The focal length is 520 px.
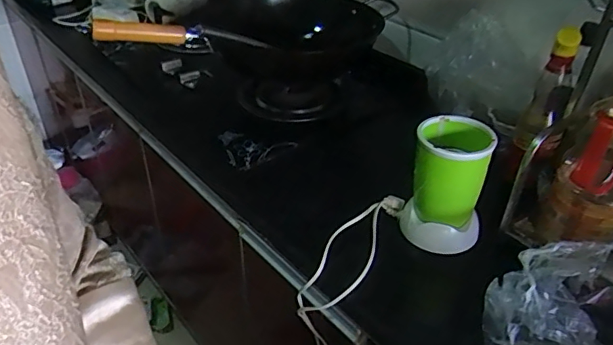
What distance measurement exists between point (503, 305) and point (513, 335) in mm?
38

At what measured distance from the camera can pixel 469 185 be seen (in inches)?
26.88

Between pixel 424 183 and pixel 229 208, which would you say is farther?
pixel 229 208

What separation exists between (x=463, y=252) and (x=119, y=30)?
2.109 ft

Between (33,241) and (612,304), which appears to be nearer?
(33,241)

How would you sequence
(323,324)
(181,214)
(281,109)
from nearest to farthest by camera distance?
(323,324), (281,109), (181,214)

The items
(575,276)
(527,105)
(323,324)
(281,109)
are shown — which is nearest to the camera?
(575,276)

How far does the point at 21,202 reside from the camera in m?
0.176

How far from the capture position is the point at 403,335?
0.648 meters

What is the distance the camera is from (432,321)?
0.659 meters

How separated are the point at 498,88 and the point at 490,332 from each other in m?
0.399

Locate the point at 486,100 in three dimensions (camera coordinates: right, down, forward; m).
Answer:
(0.294, -0.117, 0.854)

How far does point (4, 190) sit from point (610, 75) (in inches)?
35.53

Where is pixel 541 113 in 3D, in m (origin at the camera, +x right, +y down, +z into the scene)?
(0.359, -0.090, 0.799)

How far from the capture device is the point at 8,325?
0.177 meters

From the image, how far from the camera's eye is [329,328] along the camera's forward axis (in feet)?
2.429

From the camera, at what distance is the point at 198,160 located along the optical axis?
89.4 centimetres

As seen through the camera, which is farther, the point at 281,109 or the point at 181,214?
the point at 181,214

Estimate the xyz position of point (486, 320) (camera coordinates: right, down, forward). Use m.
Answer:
(0.211, 0.174, 0.617)

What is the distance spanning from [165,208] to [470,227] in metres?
0.934

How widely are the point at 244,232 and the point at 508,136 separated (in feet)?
1.499

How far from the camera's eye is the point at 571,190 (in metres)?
0.676

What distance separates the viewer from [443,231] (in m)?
0.735
